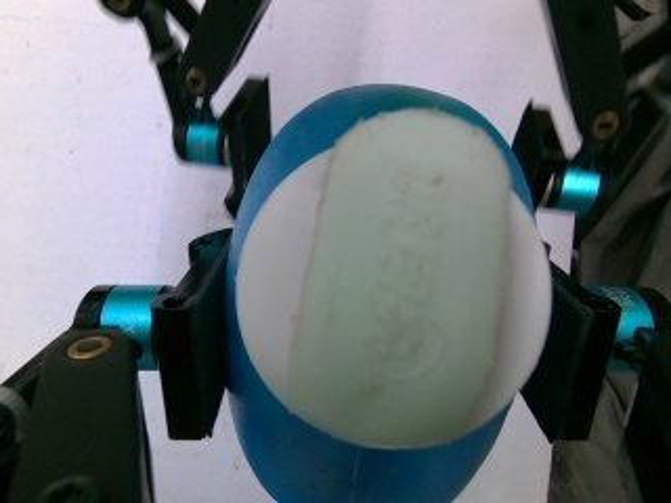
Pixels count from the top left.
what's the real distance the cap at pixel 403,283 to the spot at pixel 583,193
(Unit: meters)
0.086 m

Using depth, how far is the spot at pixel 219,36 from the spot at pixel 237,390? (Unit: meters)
0.088 m

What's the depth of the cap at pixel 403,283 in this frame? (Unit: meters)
0.063 m

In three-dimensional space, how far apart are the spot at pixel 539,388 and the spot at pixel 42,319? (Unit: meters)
0.362 m

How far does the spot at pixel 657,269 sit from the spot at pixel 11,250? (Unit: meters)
0.497 m

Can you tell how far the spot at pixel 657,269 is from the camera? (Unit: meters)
0.354 m

